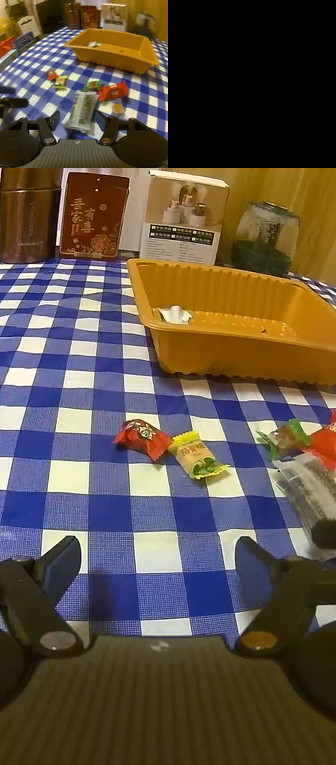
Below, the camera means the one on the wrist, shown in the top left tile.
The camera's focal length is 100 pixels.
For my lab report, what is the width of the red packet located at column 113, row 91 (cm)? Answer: 3.0 cm.
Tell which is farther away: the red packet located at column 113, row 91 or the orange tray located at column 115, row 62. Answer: The orange tray.
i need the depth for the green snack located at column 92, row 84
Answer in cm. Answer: 22.1 cm.
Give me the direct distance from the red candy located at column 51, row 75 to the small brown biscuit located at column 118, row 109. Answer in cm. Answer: 19.0 cm.
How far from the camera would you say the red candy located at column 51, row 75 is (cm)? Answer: 25.9 cm.
